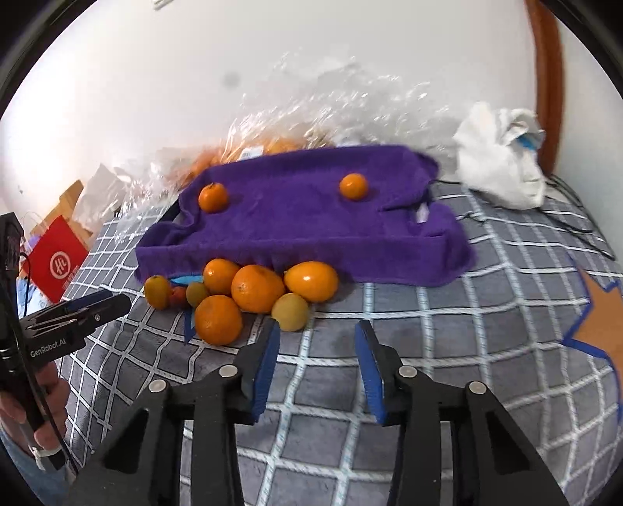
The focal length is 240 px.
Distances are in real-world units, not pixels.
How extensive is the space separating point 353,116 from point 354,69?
11.4 cm

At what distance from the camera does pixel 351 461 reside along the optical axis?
0.10 m

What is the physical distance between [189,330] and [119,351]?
9.5 centimetres

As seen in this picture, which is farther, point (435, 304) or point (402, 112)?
point (402, 112)

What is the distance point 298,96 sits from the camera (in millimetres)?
377

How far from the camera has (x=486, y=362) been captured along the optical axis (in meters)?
0.12

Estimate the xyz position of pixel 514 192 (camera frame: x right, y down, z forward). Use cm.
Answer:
(22.9, -8.4, 19.6)

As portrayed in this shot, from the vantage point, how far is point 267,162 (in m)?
0.34

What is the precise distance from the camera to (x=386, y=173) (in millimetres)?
295

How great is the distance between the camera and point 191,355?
166mm

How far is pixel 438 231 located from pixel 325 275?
0.305ft

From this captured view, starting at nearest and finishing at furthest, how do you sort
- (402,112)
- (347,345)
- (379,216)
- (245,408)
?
(245,408), (347,345), (379,216), (402,112)

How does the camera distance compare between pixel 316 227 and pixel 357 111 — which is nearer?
pixel 316 227

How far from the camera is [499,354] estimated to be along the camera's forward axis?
122 mm

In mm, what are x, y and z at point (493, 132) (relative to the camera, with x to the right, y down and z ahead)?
(224, -168, 207)

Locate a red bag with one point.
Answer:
(57, 261)

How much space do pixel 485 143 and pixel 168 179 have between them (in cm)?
51.4

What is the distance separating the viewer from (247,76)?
36.7cm
